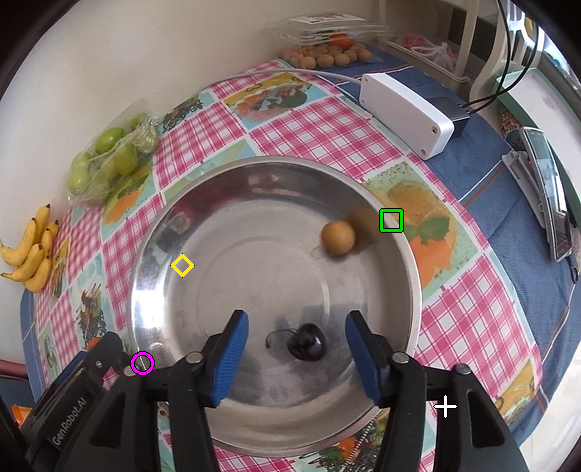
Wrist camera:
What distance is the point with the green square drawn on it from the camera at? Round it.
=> 14 centimetres.
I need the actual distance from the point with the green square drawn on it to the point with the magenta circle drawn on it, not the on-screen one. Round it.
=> 23 centimetres.
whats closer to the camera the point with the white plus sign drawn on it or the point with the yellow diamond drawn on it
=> The point with the white plus sign drawn on it.
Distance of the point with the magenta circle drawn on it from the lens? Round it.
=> 14 centimetres.
